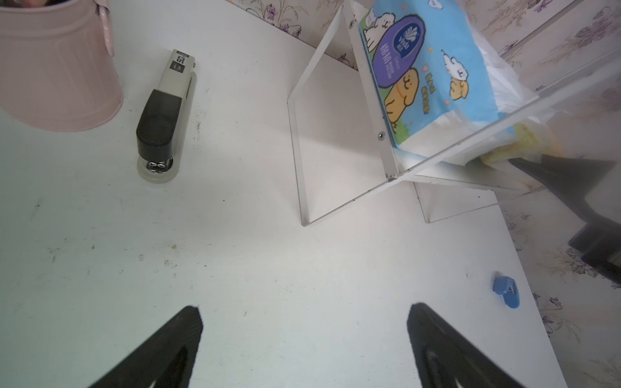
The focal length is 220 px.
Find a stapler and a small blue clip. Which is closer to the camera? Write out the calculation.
Stapler: pixel (162, 124), depth ≈ 20.1 cm
Small blue clip: pixel (505, 287), depth ≈ 46.2 cm
Compare the depths: 20.1 < 46.2
Answer: stapler
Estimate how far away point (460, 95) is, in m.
0.144
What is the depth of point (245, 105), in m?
0.322
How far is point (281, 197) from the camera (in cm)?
29.9
